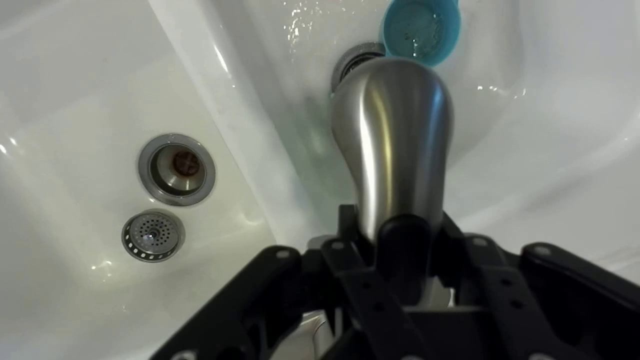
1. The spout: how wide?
1.7 inches.
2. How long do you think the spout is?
2.6 inches.
